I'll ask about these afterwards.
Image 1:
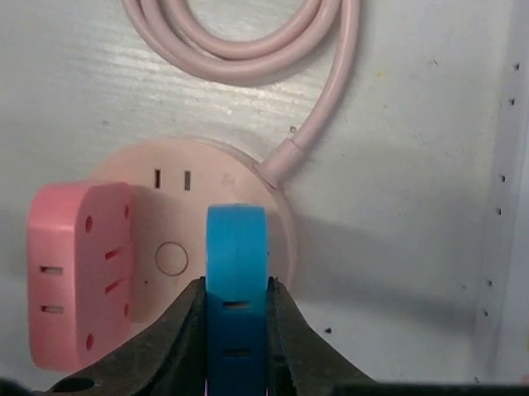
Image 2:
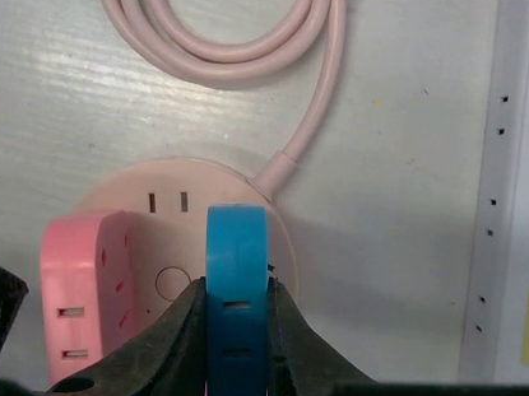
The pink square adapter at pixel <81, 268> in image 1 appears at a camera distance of 15.4 cm.
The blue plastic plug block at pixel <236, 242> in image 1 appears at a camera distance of 13.1 cm.
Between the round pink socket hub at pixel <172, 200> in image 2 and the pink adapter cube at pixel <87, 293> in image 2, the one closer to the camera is the pink adapter cube.
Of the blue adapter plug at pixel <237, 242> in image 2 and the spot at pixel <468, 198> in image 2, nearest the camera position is the blue adapter plug at pixel <237, 242> in image 2.
